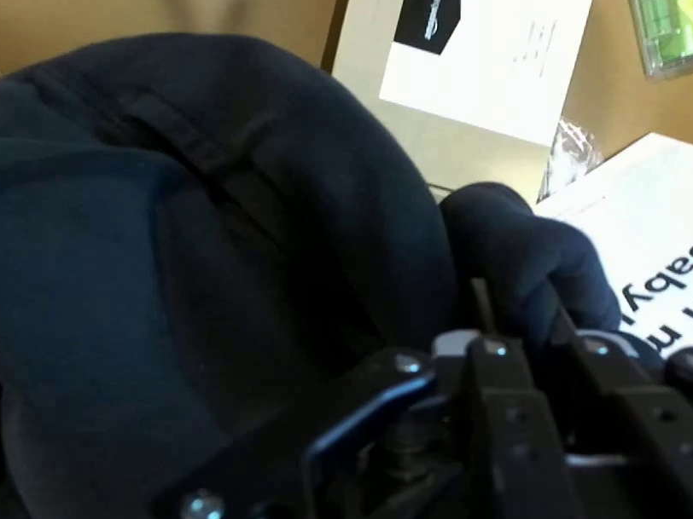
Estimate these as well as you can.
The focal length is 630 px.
- the tan carton near (483, 84) z-depth: 43.3 centimeters
- depth of the spot at (476, 446): 9.4 centimeters
- distance camera to the spot at (372, 446): 12.3 centimeters
- the spot at (433, 381) z distance from camera: 12.1 centimeters
- the tan carton near (483, 84) ↔ the spot at (302, 412) distance: 37.2 centimeters
- viewer distance to the spot at (431, 9): 42.7 centimeters
